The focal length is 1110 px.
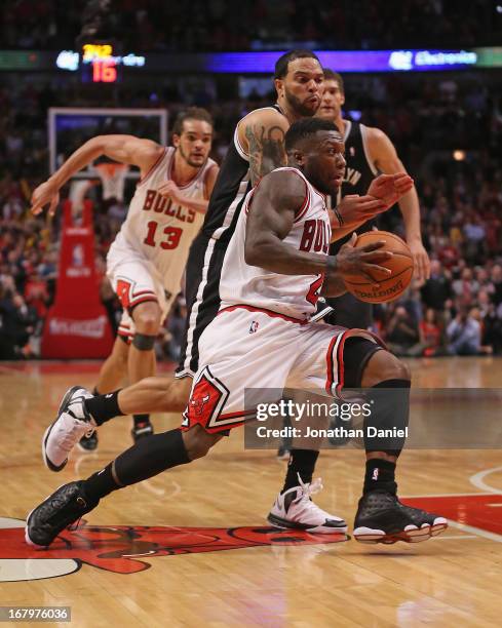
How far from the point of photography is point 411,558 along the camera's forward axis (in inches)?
166

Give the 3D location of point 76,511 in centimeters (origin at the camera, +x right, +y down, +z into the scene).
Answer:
(-69, 78, 437)

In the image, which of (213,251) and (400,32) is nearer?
(213,251)

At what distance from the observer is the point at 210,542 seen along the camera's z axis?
4.52m

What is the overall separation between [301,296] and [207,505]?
53.6 inches

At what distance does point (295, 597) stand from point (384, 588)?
1.04 ft

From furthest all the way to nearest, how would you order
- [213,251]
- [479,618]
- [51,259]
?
[51,259], [213,251], [479,618]

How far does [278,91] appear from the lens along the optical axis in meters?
5.24

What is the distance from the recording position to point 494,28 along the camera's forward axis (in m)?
24.9

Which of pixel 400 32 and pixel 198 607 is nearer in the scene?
pixel 198 607

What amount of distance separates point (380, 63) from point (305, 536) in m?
20.8

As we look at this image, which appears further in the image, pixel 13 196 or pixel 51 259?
pixel 13 196

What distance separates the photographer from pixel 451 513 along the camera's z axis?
5.11m

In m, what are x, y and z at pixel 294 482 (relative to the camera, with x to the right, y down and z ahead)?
(0.19, 0.75, 4.92)

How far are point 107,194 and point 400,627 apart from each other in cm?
1534

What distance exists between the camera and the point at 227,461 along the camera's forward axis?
22.6ft

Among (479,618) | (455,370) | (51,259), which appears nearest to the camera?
(479,618)

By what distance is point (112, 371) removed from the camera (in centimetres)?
742

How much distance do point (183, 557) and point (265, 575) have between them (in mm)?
413

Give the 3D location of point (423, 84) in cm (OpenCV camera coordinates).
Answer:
(420, -559, 2703)

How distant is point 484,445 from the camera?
7.64m

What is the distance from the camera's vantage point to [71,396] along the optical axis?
5.22 m

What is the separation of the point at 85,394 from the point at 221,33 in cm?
2069
